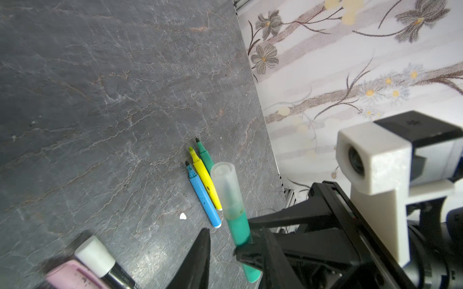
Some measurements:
(1) gripper axis vs the pen near [239, 229]: inside 2.9 cm? (Y/N)
Solution: Y
(2) how far ahead of the gripper tips is the pen near [239, 229] along its axis
Report lengths in cm.
Solution: 1.5 cm
